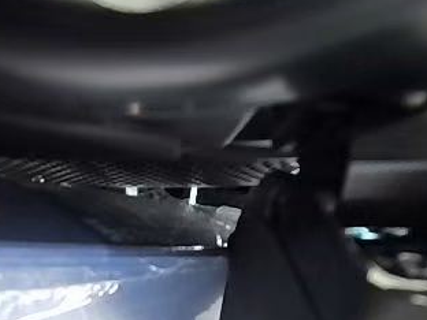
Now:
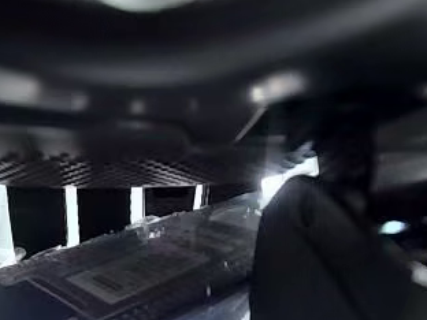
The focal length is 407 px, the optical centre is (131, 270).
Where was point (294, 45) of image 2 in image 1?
on the gripper
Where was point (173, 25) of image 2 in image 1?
on the gripper
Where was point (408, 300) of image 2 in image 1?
on the gripper
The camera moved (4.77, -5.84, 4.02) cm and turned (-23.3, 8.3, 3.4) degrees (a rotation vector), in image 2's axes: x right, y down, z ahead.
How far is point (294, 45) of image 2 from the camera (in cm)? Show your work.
Match in image 1: it moves with the camera, so can't triangulate
Estimated depth ≈ 4.4 cm
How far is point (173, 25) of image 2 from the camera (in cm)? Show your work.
Match in image 1: it moves with the camera, so can't triangulate
Estimated depth ≈ 4.4 cm
